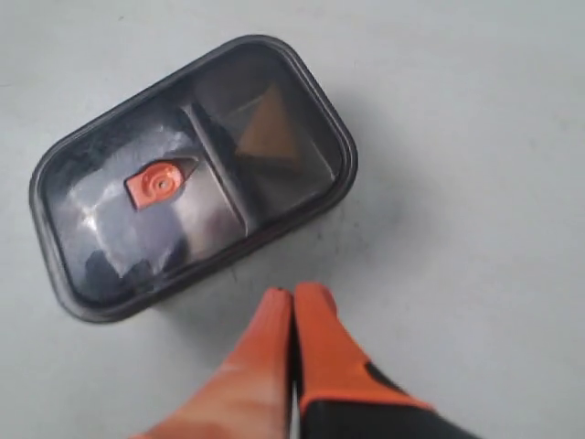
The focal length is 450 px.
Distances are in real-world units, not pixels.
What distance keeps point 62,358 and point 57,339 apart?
16 mm

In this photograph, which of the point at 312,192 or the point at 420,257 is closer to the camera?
the point at 312,192

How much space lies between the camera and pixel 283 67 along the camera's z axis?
31.1 centimetres

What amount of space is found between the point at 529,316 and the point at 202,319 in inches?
9.34

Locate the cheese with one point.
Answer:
(269,128)

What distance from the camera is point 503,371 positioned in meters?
0.307

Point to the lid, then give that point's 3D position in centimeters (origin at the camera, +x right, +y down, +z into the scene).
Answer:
(55, 182), at (-16.5, -1.2, 31.8)

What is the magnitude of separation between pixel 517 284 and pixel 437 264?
0.055 m

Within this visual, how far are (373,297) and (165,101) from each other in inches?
8.12

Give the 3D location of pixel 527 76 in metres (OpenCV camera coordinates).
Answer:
(0.186, -0.097, 0.357)

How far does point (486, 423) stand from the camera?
30.1 centimetres

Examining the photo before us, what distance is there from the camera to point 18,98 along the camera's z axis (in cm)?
43.9

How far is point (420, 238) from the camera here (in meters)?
0.340

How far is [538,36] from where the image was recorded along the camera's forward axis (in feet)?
1.192

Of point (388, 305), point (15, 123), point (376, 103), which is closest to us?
point (388, 305)

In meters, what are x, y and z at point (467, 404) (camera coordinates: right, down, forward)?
(0.118, 0.137, 0.306)

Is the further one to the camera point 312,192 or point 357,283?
point 357,283

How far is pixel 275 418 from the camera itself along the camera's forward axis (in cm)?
6.4

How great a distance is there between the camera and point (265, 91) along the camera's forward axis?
0.311m
